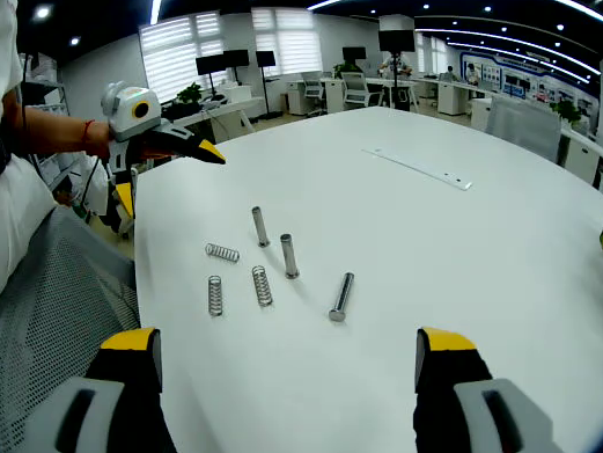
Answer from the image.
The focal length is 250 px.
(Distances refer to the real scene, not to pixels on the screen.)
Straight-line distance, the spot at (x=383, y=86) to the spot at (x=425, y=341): 13.4 feet.
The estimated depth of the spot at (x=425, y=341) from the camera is 0.3 feet.
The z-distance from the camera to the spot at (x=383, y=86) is 10.7 feet.
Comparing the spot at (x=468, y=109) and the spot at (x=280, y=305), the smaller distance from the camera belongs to the spot at (x=280, y=305).
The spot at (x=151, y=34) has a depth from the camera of 9.0 feet.
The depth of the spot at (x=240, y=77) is 13.5 feet.
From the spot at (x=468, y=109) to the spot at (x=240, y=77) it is 17.4 feet.
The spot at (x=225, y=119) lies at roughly 9.2 feet from the camera.
